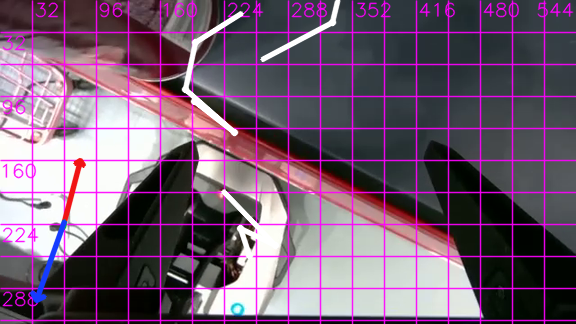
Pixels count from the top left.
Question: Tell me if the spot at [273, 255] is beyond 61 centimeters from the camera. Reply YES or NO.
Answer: YES.

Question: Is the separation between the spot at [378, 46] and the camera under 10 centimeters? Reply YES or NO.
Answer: NO.

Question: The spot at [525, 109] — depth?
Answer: 16.5 centimeters.

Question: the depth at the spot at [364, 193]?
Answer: 16.7 centimeters.

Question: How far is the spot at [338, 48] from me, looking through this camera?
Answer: 15.9 centimeters.

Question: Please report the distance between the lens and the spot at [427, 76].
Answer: 16.2 centimeters.

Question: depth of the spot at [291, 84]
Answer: 15.9 centimeters.

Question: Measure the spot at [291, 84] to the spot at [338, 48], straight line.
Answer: 3.3 centimeters.

